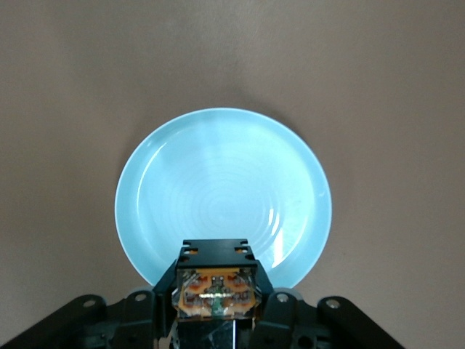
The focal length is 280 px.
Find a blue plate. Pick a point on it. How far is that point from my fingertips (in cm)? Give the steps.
Where the fingertips would meet: at (217, 284), depth ≈ 16.4 cm
Blue plate: at (220, 172), depth ≈ 24.9 cm
Forward = object depth − fingertip depth = 24.9 − 16.4 = 8.5 cm
Right of the fingertips ≈ -0.2 cm
Down from the fingertips ≈ -6.7 cm
Straight-line distance = √(forward² + right² + down²) = √(8.5² + (-0.2)² + (-6.7)²) = 10.8 cm
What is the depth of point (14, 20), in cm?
21.9
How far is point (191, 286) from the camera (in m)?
0.122
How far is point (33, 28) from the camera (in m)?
0.221
